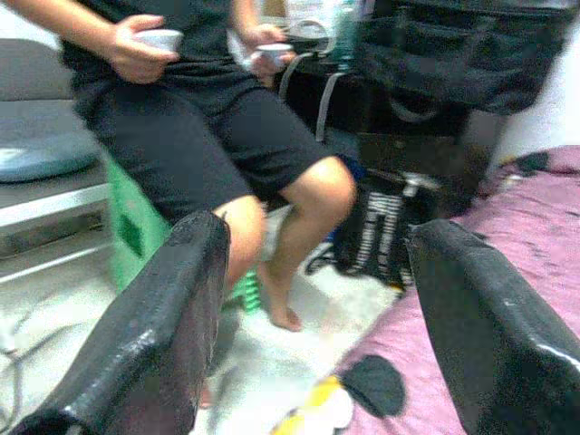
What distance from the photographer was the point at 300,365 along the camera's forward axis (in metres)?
0.970

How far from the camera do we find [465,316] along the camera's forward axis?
0.072 m

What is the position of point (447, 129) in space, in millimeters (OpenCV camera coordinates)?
(418, -228, 981)

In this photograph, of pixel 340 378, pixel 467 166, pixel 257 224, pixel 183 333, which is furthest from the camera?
pixel 467 166

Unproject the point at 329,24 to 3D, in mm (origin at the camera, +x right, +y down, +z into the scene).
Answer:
(133, -648, 1255)

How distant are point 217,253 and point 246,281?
973 mm

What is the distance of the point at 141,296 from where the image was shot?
0.206 ft

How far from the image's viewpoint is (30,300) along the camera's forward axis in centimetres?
111.5

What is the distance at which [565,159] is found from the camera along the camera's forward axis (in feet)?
3.508

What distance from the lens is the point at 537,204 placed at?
933 millimetres

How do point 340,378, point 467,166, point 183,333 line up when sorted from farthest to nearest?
point 467,166 → point 340,378 → point 183,333

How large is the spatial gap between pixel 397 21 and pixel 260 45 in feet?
1.228

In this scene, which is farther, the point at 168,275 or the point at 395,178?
the point at 395,178

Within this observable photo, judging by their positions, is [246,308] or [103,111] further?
[246,308]

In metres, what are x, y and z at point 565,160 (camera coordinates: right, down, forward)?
(0.795, -0.157, 1.067)

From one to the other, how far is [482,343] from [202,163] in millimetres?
603

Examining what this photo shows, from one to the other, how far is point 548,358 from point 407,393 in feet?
1.540

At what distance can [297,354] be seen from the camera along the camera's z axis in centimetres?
99.7

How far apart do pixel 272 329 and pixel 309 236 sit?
353mm

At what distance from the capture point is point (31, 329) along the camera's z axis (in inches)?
40.17

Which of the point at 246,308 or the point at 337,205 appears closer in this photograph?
the point at 337,205

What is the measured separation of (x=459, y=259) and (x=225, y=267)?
0.056 meters

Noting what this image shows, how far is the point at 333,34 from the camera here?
4.120 ft
